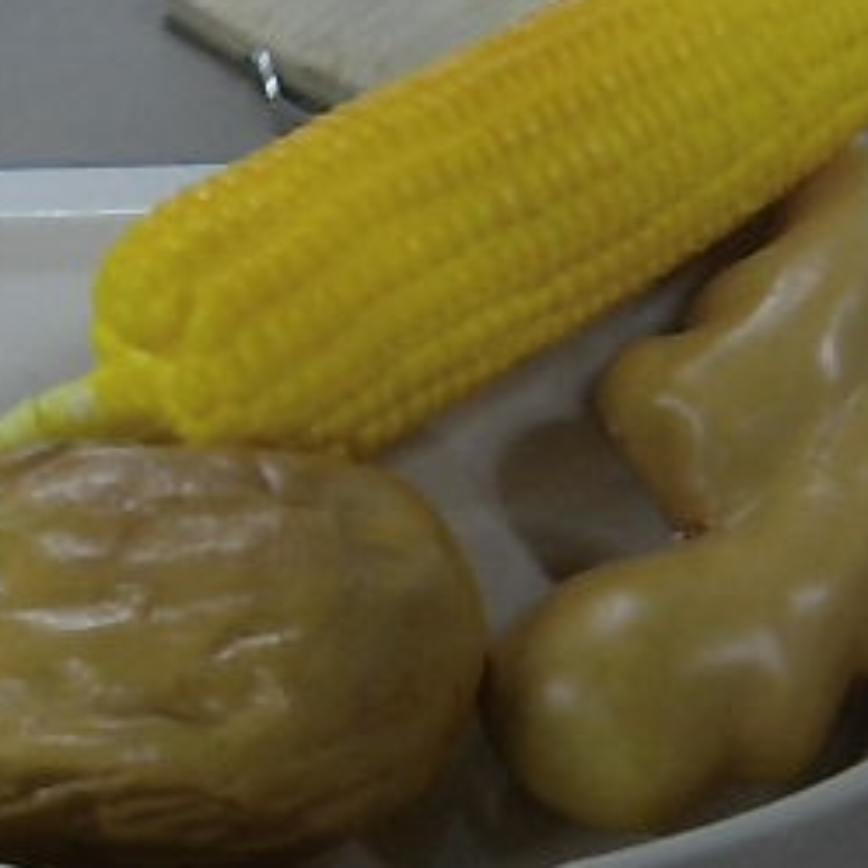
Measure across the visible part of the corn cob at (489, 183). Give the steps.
Real size ≈ 4.1 cm
Endpoints: (429, 69), (567, 333)
Apparent size = √((567 − 429)² + (333 − 69)²) = 298 px
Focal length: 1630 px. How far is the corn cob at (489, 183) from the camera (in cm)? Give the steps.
Depth = focal length × real size ÷ apparent size = 1630 × 4.1 ÷ 298 = 22.4 cm
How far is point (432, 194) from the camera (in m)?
0.212
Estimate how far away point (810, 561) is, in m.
0.200
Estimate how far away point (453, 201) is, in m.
0.212
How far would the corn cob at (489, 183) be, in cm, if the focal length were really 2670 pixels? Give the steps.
Depth = focal length × real size ÷ apparent size = 2670 × 4.1 ÷ 298 = 36.7 cm
